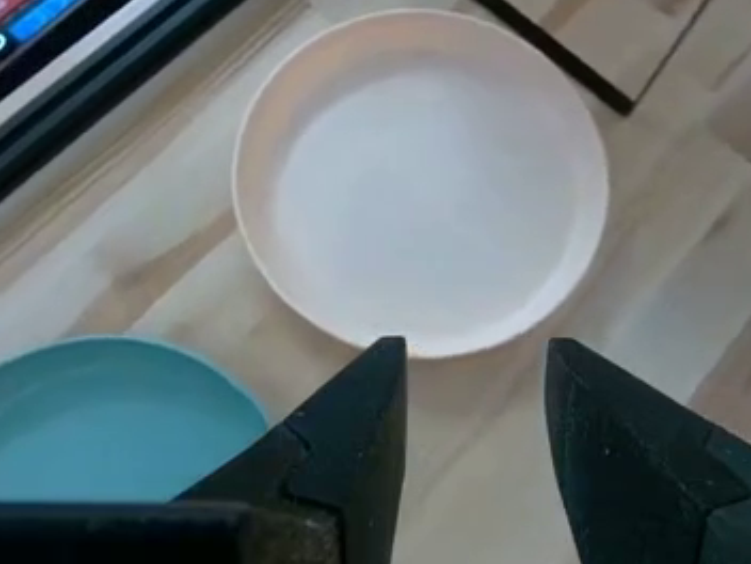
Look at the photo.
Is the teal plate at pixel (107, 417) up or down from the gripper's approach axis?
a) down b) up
a
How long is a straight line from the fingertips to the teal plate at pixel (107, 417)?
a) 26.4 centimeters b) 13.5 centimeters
a
